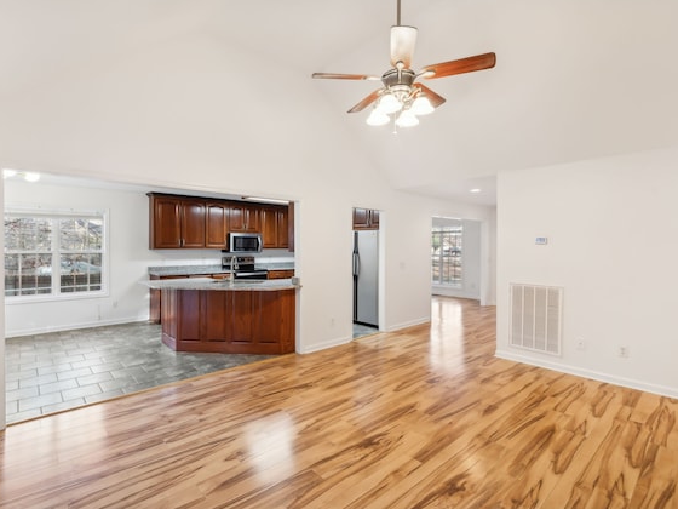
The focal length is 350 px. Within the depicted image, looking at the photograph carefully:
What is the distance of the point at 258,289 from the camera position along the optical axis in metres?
4.33

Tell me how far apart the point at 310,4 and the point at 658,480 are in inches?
160

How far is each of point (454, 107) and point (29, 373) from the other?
18.0 ft

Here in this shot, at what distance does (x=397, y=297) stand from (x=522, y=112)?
10.8 ft

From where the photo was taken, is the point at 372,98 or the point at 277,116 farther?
the point at 277,116

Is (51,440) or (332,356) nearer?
(51,440)

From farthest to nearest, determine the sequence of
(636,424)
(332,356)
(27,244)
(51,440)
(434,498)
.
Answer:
(27,244) > (332,356) > (636,424) > (51,440) > (434,498)

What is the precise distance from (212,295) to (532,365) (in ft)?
13.4

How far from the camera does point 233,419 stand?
279 centimetres

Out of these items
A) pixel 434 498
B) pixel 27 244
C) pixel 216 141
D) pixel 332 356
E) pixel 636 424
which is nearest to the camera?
pixel 434 498

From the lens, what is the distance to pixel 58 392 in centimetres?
321

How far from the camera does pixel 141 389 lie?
3.33 meters

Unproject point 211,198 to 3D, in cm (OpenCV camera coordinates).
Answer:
(-258, -113, 683)

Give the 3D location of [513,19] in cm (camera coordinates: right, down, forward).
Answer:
(142, -191, 290)

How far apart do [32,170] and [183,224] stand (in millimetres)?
3900

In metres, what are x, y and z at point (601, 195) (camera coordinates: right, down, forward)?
(2.78, -0.63, 3.83)

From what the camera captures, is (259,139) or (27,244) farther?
(27,244)

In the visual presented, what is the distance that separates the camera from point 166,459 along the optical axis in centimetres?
226

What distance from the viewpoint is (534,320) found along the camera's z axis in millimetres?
4323

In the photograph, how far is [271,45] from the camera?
136 inches

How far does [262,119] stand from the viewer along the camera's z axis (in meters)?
3.96

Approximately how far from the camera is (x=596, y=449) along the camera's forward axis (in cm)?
252

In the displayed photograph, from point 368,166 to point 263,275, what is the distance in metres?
3.37
